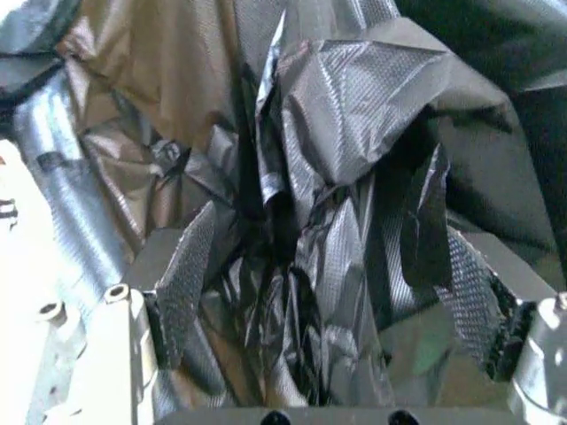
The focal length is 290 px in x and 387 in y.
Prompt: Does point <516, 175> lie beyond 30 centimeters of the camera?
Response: No.

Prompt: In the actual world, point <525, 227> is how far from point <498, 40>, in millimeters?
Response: Approximately 83 millimeters.

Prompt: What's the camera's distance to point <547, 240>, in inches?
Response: Depth: 6.5 inches.

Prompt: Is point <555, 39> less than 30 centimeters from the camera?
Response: Yes.

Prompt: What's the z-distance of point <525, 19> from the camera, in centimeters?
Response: That's 14.5 centimeters.

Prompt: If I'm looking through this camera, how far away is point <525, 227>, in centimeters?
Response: That's 16.8 centimeters.

